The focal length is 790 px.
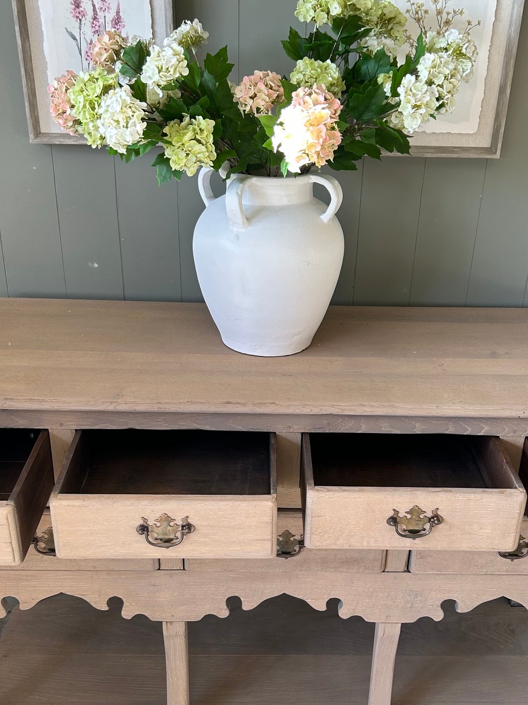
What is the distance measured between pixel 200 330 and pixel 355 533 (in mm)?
548

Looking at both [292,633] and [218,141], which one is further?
[292,633]

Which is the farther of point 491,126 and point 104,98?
point 491,126

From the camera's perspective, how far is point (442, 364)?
1484 millimetres

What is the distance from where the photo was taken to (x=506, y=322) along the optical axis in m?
1.71

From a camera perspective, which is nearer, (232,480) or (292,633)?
(232,480)

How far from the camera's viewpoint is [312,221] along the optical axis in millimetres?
1425

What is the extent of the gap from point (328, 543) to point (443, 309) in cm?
69

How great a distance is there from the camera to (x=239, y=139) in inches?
54.9

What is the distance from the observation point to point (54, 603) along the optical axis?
198 cm

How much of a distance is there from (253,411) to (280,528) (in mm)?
245

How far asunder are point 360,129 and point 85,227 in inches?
27.1

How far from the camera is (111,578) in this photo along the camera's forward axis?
4.73 ft

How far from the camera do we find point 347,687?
1686mm

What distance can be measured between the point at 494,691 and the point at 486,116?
4.07ft

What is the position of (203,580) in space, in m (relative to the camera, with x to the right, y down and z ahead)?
(-0.11, 0.42, 1.44)

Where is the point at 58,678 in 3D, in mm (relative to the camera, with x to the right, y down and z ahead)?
(-455, 720, 1720)

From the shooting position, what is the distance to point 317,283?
1431mm

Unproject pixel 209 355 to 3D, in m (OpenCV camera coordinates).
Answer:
(-0.10, 0.01, 1.51)

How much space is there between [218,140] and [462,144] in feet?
1.98

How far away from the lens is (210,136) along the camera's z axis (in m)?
1.29
